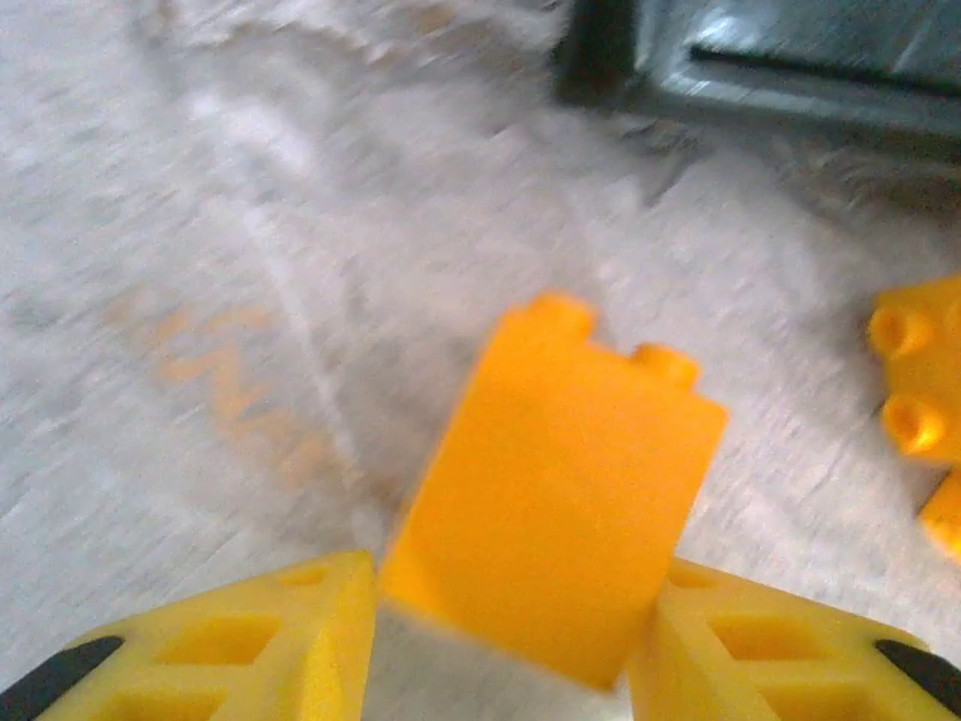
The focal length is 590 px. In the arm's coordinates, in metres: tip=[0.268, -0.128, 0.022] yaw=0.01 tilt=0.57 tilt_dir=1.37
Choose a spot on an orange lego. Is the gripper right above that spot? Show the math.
Orange lego: pixel (535, 541)
Going straight down, the gripper lands at: (496, 583)
Offset right in the image ≈ 0.002 m
Offset up in the image ≈ 0.011 m
Image right, in the arm's axes = (cos(yaw), sin(yaw)) = (cos(0.01), sin(0.01)) = (1.000, 0.010)
Image up, in the arm's axes = (-sin(yaw), cos(yaw)) = (-0.010, 1.000)
Move = offset right × image right + offset up × image up = 0.002 × (1.000, 0.010) + 0.011 × (-0.010, 1.000) = (0.002, 0.011) m
Target = tip + move = (0.268, -0.128) + (0.002, 0.011) = (0.270, -0.117) m
Length of the move = √(0.002² + 0.011²) = 0.011 m
Lined up (within 0.02 m)? 0.011 < 0.02, so yes
